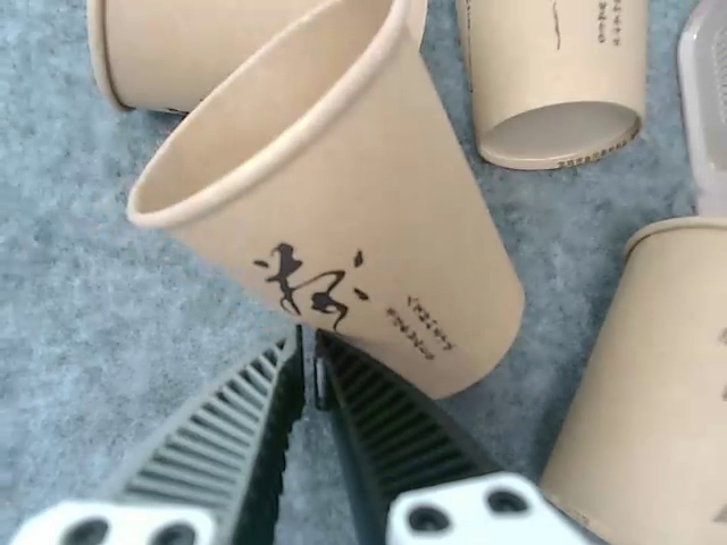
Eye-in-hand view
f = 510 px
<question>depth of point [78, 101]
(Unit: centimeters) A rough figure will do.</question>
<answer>Depth: 18 cm.</answer>
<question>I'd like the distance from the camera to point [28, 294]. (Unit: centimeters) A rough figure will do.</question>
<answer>Approximately 15 cm.</answer>
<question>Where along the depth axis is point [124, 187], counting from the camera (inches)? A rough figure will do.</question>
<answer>Approximately 7 in.</answer>
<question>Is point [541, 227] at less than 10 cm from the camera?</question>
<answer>No.</answer>
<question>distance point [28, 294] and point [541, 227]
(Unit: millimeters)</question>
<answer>roughly 168 mm</answer>
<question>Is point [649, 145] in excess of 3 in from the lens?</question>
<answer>Yes.</answer>
